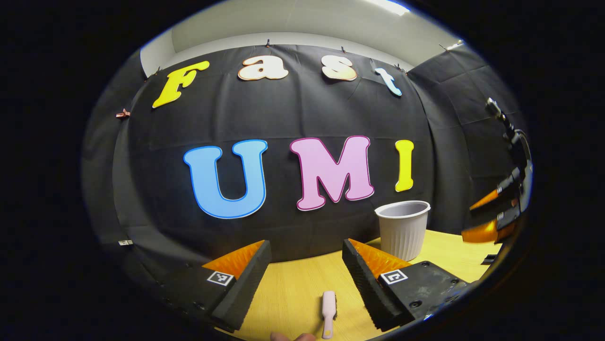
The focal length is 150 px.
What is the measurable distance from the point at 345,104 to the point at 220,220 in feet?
2.478

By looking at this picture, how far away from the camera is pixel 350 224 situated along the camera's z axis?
597 millimetres

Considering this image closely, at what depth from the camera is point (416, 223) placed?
367 millimetres

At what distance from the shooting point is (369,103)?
645 mm

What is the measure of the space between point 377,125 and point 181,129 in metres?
0.881

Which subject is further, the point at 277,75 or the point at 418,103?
the point at 418,103

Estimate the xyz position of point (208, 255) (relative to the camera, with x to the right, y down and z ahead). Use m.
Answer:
(-0.396, 0.398, 0.458)

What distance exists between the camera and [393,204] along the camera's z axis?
0.584m

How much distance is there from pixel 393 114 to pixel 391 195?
50.3 centimetres

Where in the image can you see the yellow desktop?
[293,293]

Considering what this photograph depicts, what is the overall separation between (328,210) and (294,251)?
0.246 m

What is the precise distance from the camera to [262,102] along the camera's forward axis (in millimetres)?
521

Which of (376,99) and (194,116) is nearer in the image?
(194,116)

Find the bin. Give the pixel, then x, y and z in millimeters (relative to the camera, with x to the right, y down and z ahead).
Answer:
[402, 228], at (328, 205, 384)

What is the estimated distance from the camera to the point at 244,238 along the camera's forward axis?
19.51 inches

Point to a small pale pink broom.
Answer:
[328,307]

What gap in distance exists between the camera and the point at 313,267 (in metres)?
0.517

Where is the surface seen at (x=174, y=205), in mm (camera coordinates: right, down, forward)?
(-503, 146, 425)

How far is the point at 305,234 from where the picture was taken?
0.555 metres
